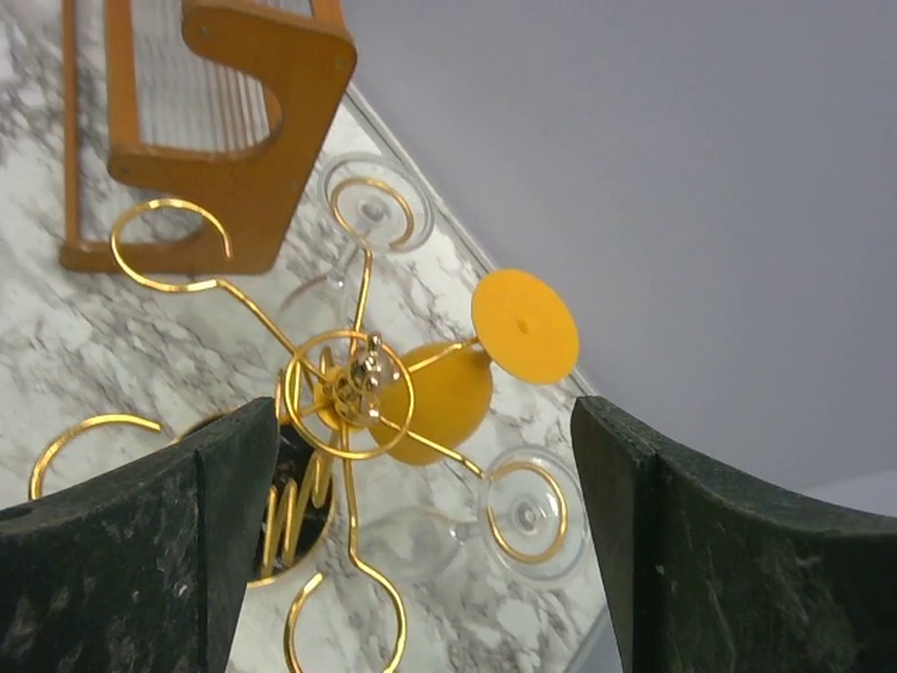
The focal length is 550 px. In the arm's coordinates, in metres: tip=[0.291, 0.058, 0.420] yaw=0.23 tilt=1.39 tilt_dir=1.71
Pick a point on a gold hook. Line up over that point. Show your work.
Gold hook: pixel (114, 419)
Where the gripper would land: (213, 562)
Error right in the picture ≈ -0.102 m
Error up in the picture ≈ 0.110 m
Picture right, in the arm's axes = (cos(yaw), sin(yaw)) = (cos(0.23), sin(0.23)) = (0.974, 0.228)
Picture up, in the arm's axes = (-sin(yaw), cos(yaw)) = (-0.228, 0.974)
Move = error right × picture right + error up × picture up = -0.102 × (0.974, 0.228) + 0.110 × (-0.228, 0.974) = (-0.124, 0.084) m
Goal = tip + move = (0.291, 0.058) + (-0.124, 0.084) = (0.167, 0.142) m
Length of the move = √((-0.124)² + 0.084²) = 0.150 m
Lined up before moving (within 0.02 m)? 0.150 ≥ 0.02, so no
